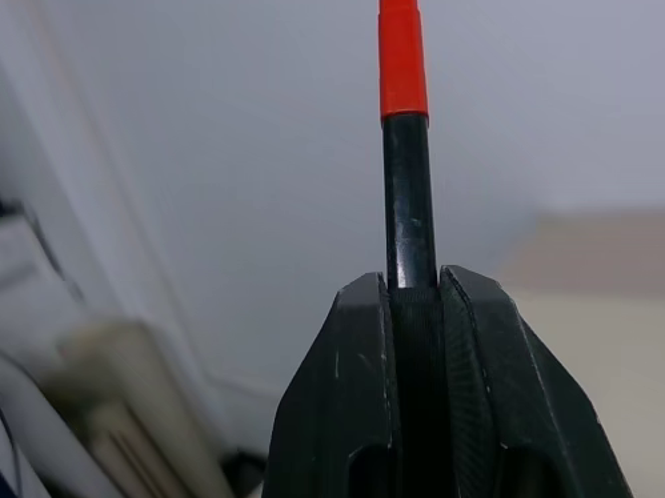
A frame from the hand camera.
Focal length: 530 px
### Length of the straight line joining pixel (387, 292) and the red cap at (403, 57) in centimeters? A rough figure will do.
approximately 5 centimetres

### i need the depth for the red cap at (403, 57)
Give it in centimeters. A rough figure will do.
approximately 11 centimetres

### Give me the range from the camera to pixel (455, 396). Give it in centimeters. A rough figure will do.
approximately 7 centimetres

### Tell me how far into the scene pixel (420, 195) sits, measured from the camera. Give it in centimeters. A rough figure will do.
approximately 10 centimetres

### I need to know which is nearer the camera, pixel (335, 345) or pixel (401, 219).
pixel (335, 345)

### What's the length of the vector from pixel (335, 345) to pixel (455, 396) in centimeters? A rough figure will do.
approximately 2 centimetres

